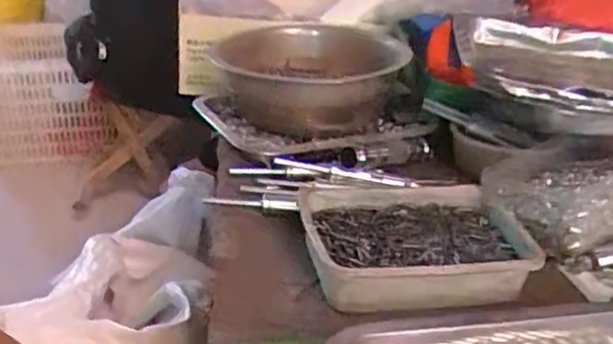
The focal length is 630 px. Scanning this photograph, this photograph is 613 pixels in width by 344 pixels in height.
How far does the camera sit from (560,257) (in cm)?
53.7

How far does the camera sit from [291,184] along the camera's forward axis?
61.5 centimetres

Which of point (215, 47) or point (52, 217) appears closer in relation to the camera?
point (215, 47)

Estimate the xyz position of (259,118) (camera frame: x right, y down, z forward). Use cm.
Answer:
(-5.0, -5.7, 66.5)

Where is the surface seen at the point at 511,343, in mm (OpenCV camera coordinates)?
(141, 118, 433)

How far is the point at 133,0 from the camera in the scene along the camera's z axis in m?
1.228

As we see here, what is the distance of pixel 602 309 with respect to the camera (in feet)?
1.407

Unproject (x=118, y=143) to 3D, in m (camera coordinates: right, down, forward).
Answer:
(-0.517, -0.077, 1.726)

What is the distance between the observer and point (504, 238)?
51.1 centimetres

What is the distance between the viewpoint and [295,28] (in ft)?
2.662

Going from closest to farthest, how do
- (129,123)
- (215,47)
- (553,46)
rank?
1. (553,46)
2. (215,47)
3. (129,123)

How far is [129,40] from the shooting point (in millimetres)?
1298

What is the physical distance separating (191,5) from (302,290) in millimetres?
468

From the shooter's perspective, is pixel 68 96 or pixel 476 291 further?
pixel 68 96

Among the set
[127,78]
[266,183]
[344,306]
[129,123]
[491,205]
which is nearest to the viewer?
[344,306]

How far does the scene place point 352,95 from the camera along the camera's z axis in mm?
659

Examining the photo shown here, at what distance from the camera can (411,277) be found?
0.447m

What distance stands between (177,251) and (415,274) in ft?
2.393

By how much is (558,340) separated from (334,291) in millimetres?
158

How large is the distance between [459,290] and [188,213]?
2.435 feet

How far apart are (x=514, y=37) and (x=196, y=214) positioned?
64.8cm

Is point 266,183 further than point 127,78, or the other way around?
point 127,78

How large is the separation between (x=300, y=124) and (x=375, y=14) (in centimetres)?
23.5
